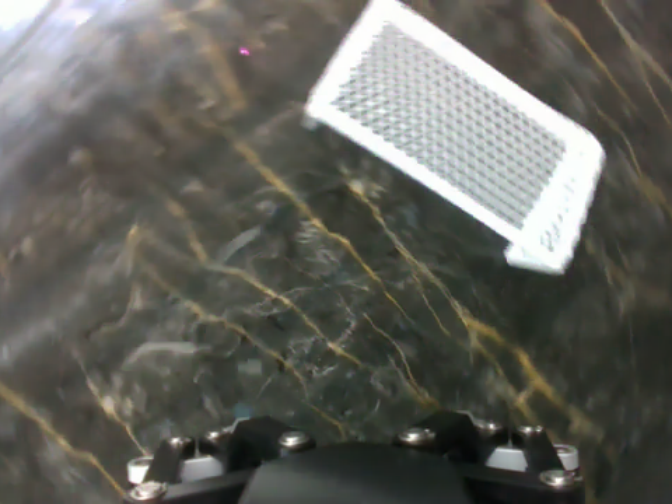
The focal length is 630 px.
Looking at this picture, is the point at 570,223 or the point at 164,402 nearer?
the point at 570,223

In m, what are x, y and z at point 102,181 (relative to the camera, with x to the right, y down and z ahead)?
(-0.101, -0.031, 0.279)

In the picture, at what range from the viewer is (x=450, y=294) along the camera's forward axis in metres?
0.295

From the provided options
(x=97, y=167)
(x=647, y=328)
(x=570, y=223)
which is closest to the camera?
(x=570, y=223)

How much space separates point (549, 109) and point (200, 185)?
164mm

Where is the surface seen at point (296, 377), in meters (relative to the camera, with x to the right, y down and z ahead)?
(-0.018, 0.057, 0.291)

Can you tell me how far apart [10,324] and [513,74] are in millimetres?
249

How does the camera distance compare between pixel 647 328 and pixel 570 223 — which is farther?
pixel 647 328

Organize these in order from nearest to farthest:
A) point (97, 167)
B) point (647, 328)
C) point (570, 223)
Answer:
point (570, 223), point (97, 167), point (647, 328)

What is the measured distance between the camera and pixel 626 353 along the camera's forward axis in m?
0.303

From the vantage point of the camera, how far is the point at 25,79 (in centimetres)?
27.5

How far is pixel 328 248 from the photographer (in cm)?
28.9

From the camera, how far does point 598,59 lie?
11.56 inches

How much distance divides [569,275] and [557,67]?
9.8 centimetres

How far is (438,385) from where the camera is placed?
0.297 meters

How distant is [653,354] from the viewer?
11.99 inches

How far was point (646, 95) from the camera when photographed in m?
0.297

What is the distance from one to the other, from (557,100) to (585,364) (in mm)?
127

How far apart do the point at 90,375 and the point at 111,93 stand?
0.123 metres

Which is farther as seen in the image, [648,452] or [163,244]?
[648,452]

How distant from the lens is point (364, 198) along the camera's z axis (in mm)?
289

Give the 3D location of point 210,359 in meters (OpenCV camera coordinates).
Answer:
(-0.056, 0.048, 0.287)

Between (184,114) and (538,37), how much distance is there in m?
0.166
